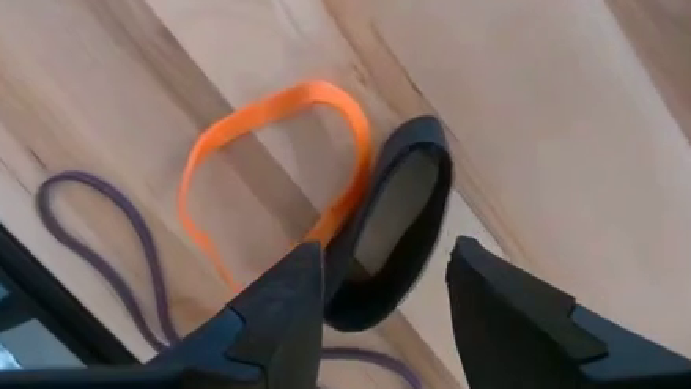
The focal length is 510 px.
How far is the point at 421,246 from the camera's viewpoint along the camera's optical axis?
0.456 feet

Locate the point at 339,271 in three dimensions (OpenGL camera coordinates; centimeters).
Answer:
(-0.2, -2.1, -14.0)

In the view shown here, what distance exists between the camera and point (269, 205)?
0.477ft

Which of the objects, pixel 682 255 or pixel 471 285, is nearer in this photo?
pixel 471 285

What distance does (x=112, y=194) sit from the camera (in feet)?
0.505

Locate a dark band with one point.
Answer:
(384, 224)

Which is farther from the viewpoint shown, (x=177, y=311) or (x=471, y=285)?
(x=177, y=311)

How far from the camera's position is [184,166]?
0.145 meters

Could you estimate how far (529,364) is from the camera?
70mm

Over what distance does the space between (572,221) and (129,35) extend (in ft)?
0.406

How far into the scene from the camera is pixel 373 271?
14.7cm

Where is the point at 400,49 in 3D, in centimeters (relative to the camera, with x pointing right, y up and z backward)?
(1.3, 3.4, -12.0)

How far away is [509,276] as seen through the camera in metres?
0.086

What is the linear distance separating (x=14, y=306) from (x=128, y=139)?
0.290 feet

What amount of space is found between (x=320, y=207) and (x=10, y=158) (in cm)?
9.7

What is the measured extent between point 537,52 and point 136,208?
120 millimetres

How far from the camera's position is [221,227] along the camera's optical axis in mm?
152

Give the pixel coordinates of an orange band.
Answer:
(271,159)

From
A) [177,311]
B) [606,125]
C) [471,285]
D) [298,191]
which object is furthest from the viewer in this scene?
[177,311]
